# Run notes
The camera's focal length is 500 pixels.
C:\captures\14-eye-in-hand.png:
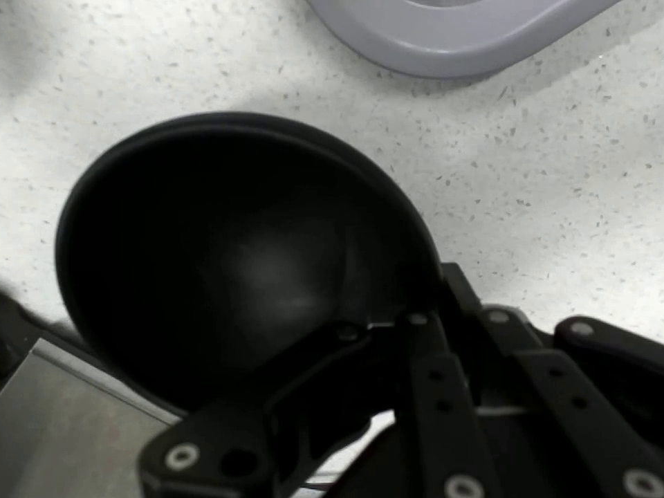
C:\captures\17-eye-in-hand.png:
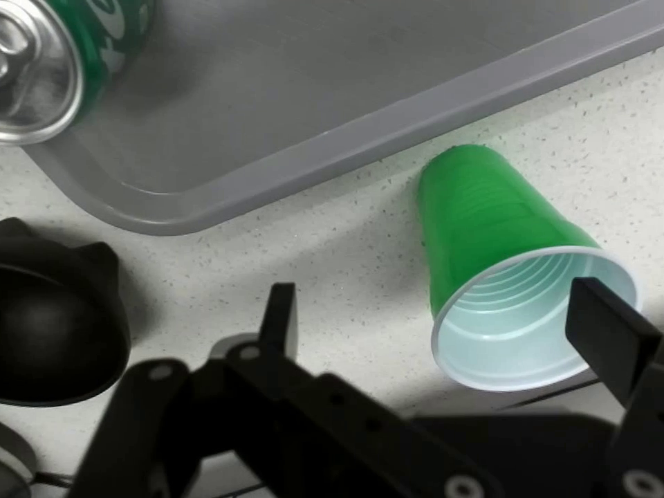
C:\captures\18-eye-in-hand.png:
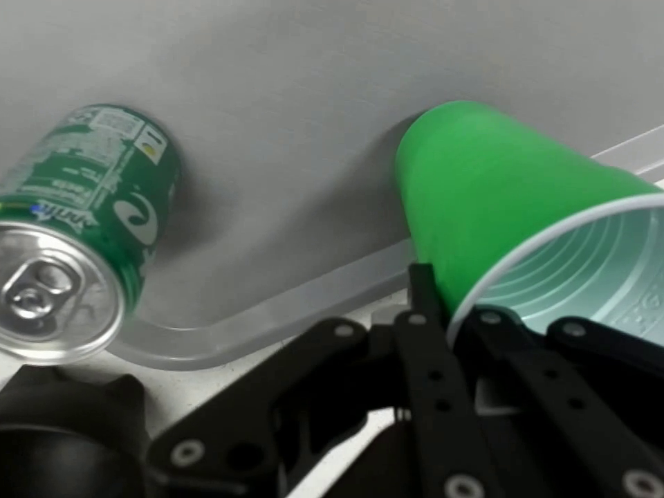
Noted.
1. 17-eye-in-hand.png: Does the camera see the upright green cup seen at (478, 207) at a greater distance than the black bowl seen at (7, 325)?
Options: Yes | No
No
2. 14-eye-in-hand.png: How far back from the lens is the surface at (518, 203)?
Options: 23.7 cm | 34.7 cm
23.7 cm
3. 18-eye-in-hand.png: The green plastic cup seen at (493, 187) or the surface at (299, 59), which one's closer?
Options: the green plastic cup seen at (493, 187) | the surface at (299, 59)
the green plastic cup seen at (493, 187)
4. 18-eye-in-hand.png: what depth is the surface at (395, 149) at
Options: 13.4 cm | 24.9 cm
24.9 cm
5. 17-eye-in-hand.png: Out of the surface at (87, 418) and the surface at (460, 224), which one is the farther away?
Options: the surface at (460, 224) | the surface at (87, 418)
the surface at (87, 418)
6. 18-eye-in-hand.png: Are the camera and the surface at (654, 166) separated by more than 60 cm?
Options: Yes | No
No
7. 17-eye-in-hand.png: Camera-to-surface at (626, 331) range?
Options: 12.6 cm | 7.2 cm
12.6 cm
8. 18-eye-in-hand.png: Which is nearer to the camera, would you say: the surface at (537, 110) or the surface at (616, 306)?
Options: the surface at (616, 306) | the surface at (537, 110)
the surface at (616, 306)
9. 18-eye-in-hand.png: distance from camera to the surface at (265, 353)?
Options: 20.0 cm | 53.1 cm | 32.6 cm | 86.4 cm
32.6 cm
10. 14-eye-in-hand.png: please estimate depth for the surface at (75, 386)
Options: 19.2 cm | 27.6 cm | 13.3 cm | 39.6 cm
27.6 cm
